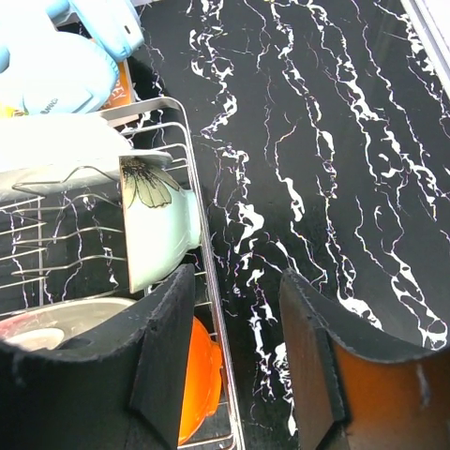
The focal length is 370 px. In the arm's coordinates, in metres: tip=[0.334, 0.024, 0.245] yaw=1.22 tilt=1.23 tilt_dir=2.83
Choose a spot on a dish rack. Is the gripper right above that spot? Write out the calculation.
Dish rack: at (10, 260)
Going straight down, the gripper lands at: (265, 329)
Offset right in the picture: about -0.287 m
Offset up in the picture: about 0.080 m
Picture right, in the arm's axes = (cos(yaw), sin(yaw)) = (cos(1.22), sin(1.22)) = (0.344, 0.939)
Picture up, in the arm's axes = (-sin(yaw), cos(yaw)) = (-0.939, 0.344)
Move = offset right * picture right + offset up * picture up = -0.287 * (0.344, 0.939) + 0.080 * (-0.939, 0.344) = (-0.174, -0.242) m
Target = tip + move = (0.334, 0.024) + (-0.174, -0.242) = (0.160, -0.218) m
Distance to move = sqrt((-0.174)^2 + (-0.242)^2) = 0.298 m
Lined up (within 0.02 m)? 0.298 >= 0.02, so no
